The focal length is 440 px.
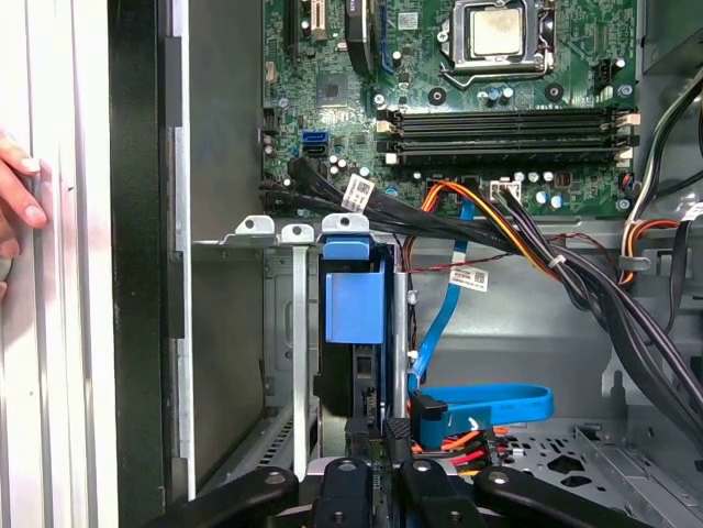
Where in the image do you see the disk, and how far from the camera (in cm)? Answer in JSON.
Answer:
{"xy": [354, 308], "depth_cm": 16.2}

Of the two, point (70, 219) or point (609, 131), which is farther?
point (70, 219)

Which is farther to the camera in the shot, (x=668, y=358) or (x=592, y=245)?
(x=592, y=245)

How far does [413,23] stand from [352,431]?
26.7cm

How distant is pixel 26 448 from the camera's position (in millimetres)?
361

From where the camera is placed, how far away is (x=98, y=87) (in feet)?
1.12

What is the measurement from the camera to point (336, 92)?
0.30 metres

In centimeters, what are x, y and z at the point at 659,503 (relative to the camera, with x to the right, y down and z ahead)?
(15.2, 11.4, 21.1)

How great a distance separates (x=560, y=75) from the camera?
0.924ft

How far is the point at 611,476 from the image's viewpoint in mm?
242

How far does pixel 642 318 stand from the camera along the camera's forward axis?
0.21 metres

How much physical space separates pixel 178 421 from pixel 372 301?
0.278 ft

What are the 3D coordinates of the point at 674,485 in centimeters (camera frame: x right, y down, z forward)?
(17.9, 11.8, 23.7)

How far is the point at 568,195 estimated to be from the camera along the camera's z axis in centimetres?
28.3

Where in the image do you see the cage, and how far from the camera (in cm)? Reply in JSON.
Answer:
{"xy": [280, 331], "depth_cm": 32.5}

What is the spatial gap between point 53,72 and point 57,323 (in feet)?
0.67

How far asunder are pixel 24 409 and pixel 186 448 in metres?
0.29

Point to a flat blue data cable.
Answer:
[483,402]

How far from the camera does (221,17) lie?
0.23 metres

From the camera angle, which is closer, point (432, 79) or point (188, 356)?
point (188, 356)
